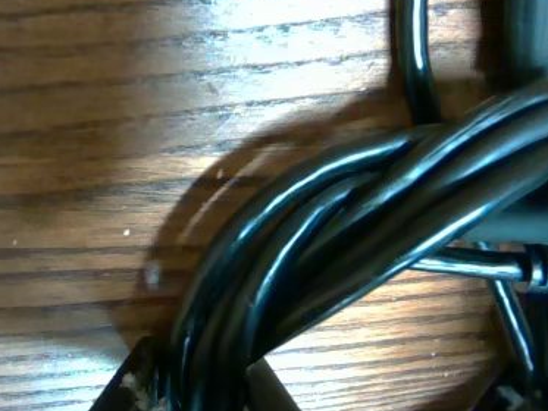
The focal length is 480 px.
Which object lies further away from the lens, the point at (447, 341) or the point at (49, 350)? Answer: The point at (447, 341)
How far does the point at (50, 151) lie from the point of view of this shot? Answer: 0.072 m
I'm trying to tell which is farther from the camera, the point at (463, 373) or the point at (105, 179). Answer: The point at (463, 373)
I want to know how far the point at (49, 350) is from the point at (348, 219). Answer: 0.061 m
Report the depth value at the point at (348, 219). Answer: 0.082 m
